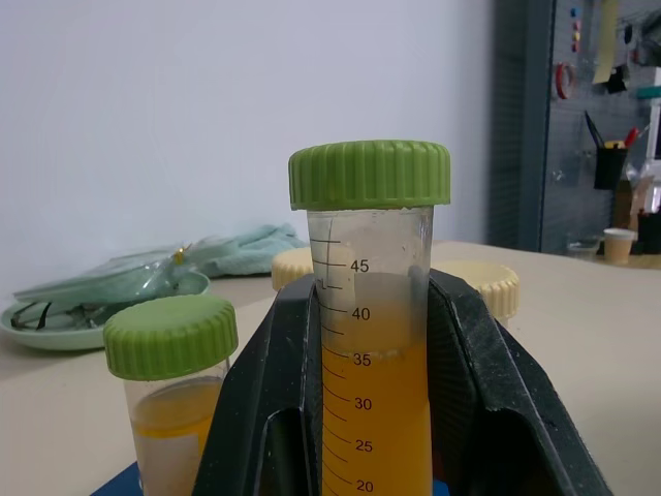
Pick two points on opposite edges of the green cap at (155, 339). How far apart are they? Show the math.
Real span ≈ 3.7 cm
Edges: (106, 347), (235, 327)
Span in the image = √((235 - 106)² + (347 - 327)²) = 131 px
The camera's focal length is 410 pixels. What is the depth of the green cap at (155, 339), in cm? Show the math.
Distance = focal length × real span / span in the image = 410 × 3.7 / 131 = 11.6 cm
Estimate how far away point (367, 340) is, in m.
0.083
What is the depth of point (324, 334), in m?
0.088
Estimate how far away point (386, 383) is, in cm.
8.4
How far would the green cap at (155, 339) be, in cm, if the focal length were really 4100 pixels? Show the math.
Distance = focal length × real span / span in the image = 4100 × 3.7 / 131 = 115.8 cm
